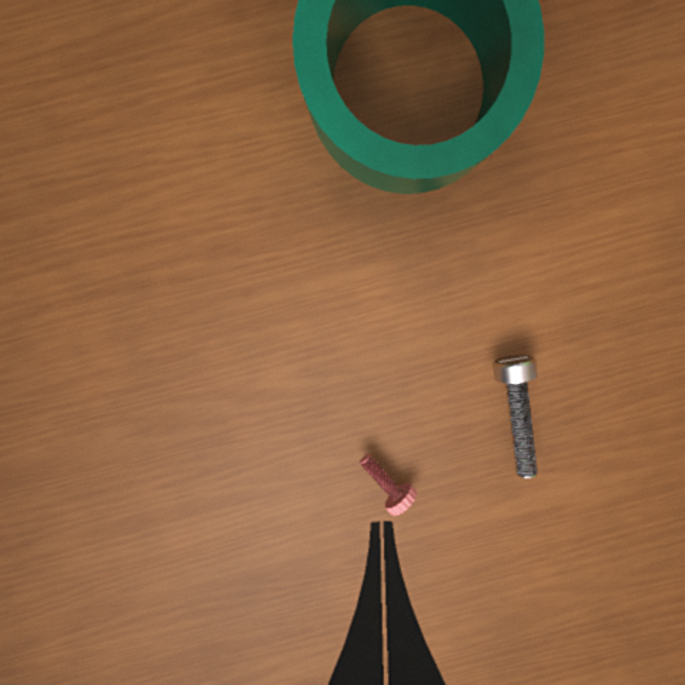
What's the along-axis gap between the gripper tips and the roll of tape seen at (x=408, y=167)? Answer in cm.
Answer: 9.5
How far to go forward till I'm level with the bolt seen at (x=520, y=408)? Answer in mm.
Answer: 129
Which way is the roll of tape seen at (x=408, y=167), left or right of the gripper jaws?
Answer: right
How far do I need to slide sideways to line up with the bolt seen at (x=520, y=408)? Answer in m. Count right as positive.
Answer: 0.076
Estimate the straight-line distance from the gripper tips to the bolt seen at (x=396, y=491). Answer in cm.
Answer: 14.3
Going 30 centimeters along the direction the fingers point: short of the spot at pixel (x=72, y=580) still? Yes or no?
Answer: no
